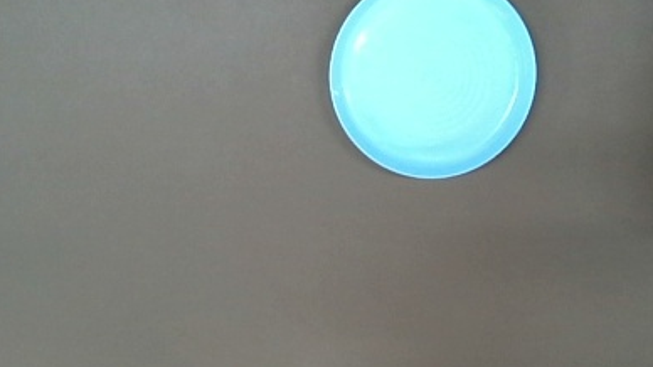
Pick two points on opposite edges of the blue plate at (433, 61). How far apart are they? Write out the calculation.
Physical size ≈ 18.6 cm
Opposite edges: (330, 74), (536, 74)
Size in pixels = 536 − 330 = 206 px
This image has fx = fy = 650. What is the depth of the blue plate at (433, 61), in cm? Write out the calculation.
Depth = focal length × physical size / size in pixels = 650 × 18.6 / 206 = 58.7 cm
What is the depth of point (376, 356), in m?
0.659
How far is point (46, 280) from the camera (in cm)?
66.5
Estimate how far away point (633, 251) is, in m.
0.626
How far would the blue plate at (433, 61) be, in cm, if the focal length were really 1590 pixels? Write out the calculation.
Depth = focal length × physical size / size in pixels = 1590 × 18.6 / 206 = 143.6 cm
